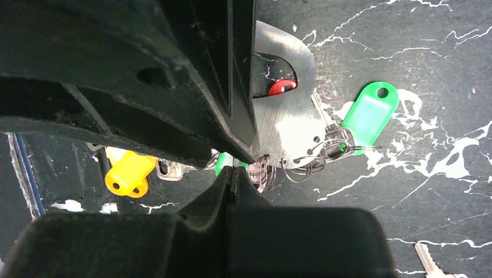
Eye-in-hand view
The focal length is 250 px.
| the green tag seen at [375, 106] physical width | 2.3 centimeters. |
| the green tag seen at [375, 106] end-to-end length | 3.8 centimeters. |
